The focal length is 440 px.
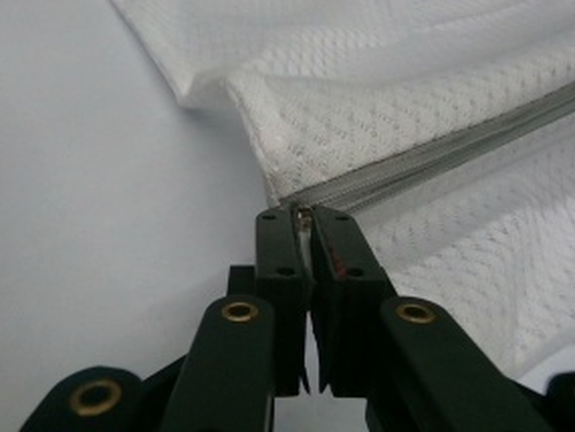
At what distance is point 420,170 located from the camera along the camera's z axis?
0.157 m

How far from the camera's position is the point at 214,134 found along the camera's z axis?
0.180 metres

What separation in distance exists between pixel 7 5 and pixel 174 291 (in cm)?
20.2

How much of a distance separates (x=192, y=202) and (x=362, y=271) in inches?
3.63

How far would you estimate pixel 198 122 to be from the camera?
0.183m

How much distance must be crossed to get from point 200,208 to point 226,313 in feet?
0.297

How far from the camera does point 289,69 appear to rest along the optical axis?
0.684ft

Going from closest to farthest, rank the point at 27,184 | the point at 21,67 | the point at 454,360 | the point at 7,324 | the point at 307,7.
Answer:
the point at 454,360, the point at 7,324, the point at 27,184, the point at 21,67, the point at 307,7

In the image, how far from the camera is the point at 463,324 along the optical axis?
4.86 inches

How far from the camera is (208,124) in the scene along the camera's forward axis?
183 millimetres

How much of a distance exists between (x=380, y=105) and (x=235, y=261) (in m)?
0.068

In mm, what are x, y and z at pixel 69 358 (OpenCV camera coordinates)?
(-62, 41, 120)

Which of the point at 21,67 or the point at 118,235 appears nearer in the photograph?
the point at 118,235

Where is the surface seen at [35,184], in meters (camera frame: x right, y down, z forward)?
(-0.094, -0.012, 0.155)

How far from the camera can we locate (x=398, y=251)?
0.138m

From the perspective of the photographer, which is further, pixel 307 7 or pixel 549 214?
pixel 307 7

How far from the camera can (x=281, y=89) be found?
0.465ft

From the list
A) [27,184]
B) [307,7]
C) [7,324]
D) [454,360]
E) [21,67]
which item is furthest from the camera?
[307,7]

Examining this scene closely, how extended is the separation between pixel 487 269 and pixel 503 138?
6.7 cm

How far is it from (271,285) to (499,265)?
3.61 inches

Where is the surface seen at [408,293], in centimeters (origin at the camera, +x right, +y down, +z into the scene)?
(3.5, 2.3, 12.9)

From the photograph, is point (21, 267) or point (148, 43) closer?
point (21, 267)

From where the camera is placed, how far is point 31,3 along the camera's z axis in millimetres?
229
